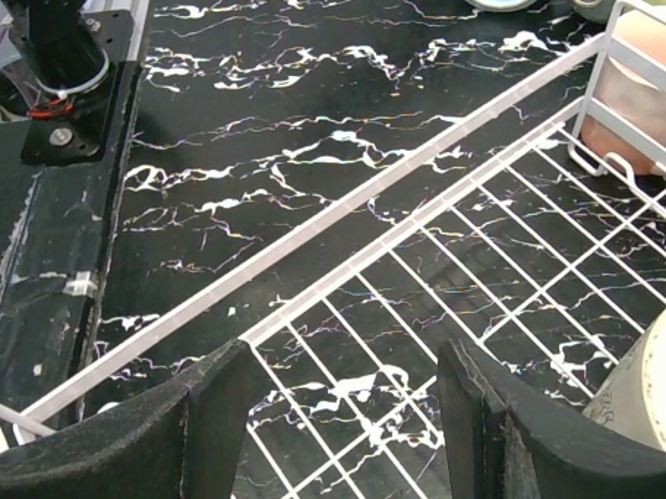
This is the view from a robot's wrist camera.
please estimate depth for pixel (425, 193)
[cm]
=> Approximately 44.4 centimetres.
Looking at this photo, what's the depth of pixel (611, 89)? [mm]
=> Approximately 384 millimetres.
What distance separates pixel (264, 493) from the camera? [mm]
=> Approximately 338 millimetres.
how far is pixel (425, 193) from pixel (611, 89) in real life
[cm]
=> Approximately 14.8 centimetres.
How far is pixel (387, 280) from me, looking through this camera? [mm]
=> Approximately 407 millimetres.
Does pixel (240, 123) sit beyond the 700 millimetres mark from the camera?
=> No.
